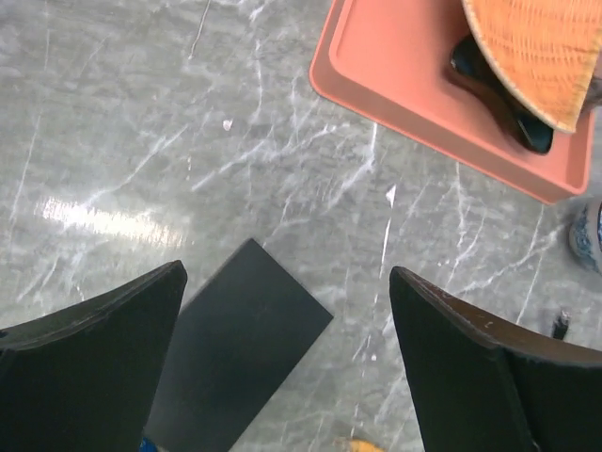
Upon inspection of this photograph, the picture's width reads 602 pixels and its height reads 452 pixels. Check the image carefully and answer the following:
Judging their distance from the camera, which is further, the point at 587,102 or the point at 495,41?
the point at 587,102

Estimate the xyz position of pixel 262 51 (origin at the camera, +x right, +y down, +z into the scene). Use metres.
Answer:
(-0.035, -0.169, 0.350)

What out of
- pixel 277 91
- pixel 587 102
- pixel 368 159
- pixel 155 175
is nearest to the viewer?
pixel 155 175

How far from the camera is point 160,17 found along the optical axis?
0.321 metres

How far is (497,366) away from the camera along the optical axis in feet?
0.223

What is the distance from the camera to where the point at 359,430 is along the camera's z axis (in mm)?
340

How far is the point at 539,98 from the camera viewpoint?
354 mm

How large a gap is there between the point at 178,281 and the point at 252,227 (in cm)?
18.4

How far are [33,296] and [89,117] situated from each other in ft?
0.474

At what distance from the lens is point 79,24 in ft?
0.981

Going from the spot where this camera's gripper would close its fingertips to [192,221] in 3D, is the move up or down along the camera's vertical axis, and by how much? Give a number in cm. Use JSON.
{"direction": "up", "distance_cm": 2.3}

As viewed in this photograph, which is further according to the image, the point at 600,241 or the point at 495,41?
the point at 600,241

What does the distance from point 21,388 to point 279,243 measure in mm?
273

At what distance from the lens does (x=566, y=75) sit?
0.389m

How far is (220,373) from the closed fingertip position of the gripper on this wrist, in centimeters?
17.1

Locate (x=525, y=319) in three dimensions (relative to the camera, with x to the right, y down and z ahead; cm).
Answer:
(26.1, 10.5, 42.1)

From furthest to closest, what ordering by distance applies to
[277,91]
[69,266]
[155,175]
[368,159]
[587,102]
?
[587,102] → [368,159] → [277,91] → [155,175] → [69,266]

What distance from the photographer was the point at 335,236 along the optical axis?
0.354 meters

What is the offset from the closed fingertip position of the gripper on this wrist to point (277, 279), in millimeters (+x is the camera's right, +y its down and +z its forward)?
(-12, 24, 154)

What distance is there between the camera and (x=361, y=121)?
0.377 meters

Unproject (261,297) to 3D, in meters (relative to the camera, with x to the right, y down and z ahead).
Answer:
(-0.031, 0.055, 0.297)

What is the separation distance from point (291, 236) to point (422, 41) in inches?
10.18

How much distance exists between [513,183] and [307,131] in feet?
0.851

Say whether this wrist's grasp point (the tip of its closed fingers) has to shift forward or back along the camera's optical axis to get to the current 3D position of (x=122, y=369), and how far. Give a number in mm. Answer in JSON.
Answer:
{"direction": "back", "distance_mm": 49}

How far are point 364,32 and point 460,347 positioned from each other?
0.369 meters

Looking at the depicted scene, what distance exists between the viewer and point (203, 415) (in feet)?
0.901

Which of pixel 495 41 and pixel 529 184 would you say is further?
pixel 529 184
